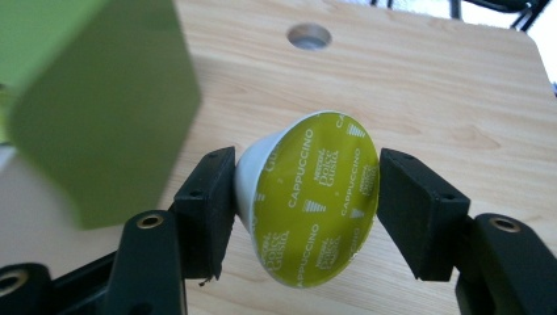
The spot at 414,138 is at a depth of 248 millimetres.
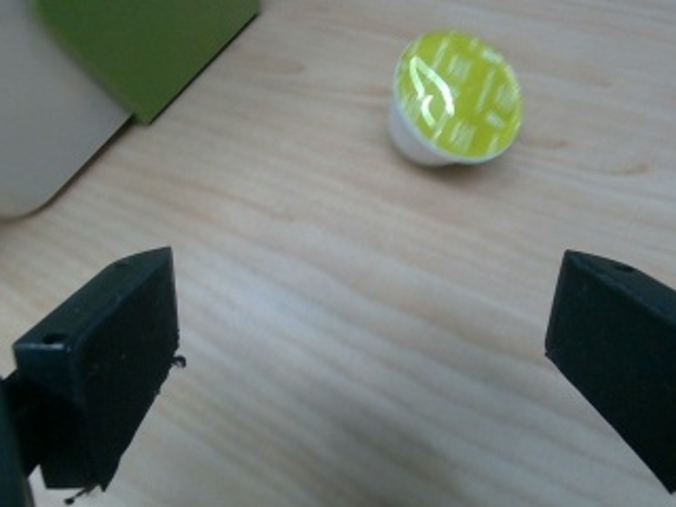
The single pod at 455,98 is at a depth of 174 millimetres.
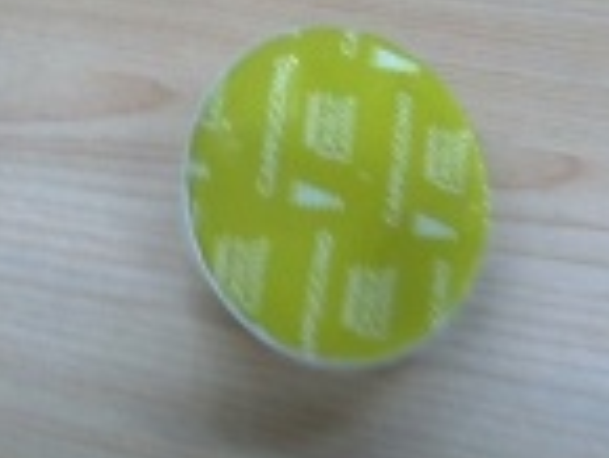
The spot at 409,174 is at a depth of 151 millimetres.
